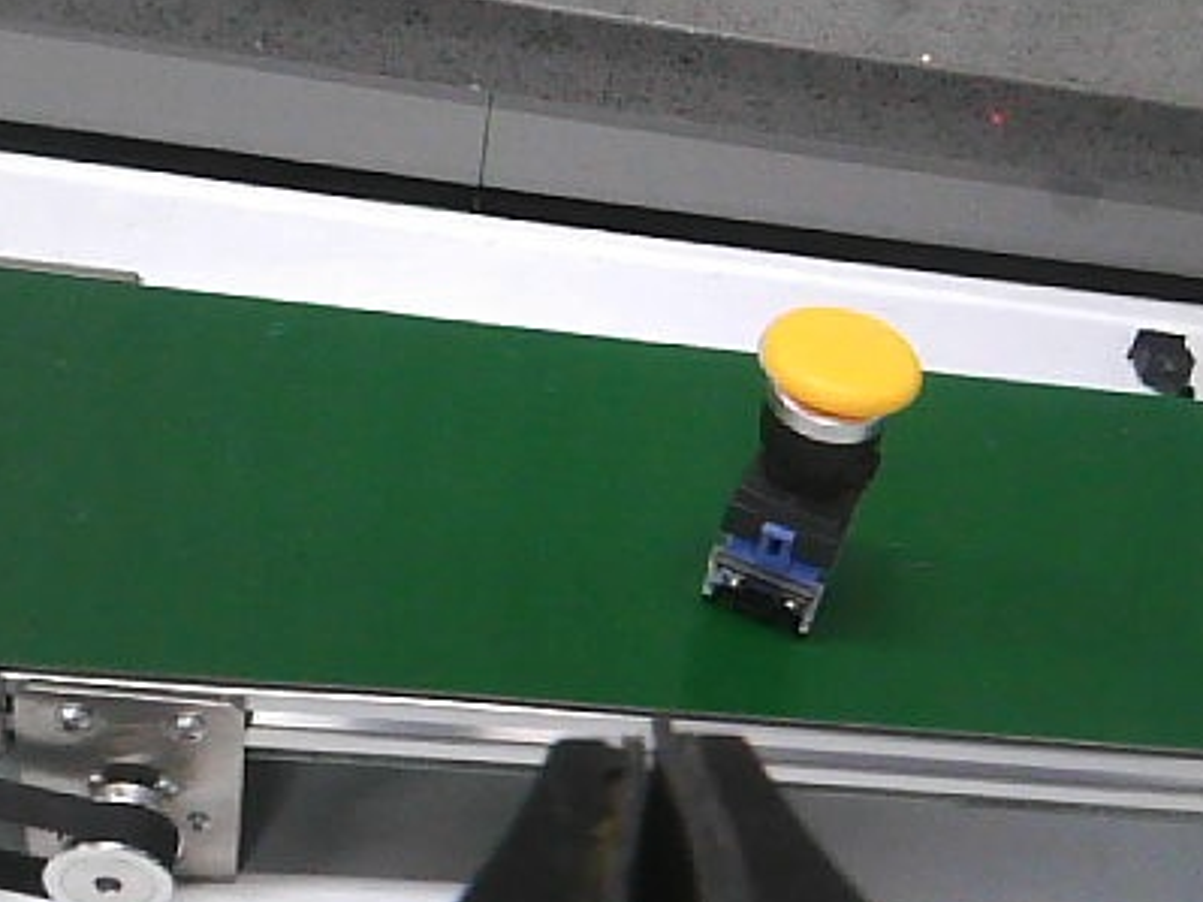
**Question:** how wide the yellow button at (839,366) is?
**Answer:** 37mm.

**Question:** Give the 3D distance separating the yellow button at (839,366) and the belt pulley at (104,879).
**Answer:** 200mm.

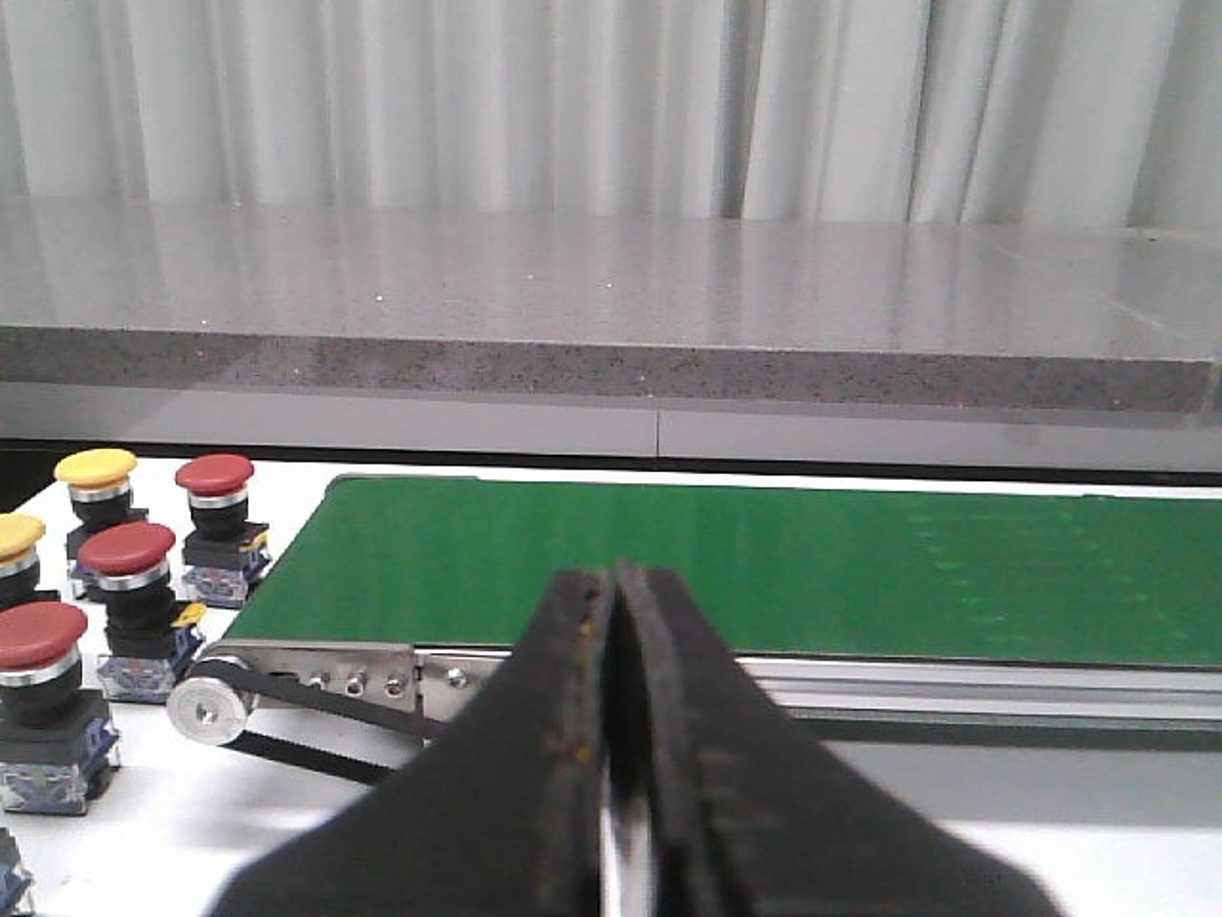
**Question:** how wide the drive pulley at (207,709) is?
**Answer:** 28mm.

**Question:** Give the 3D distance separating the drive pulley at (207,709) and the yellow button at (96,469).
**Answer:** 207mm.

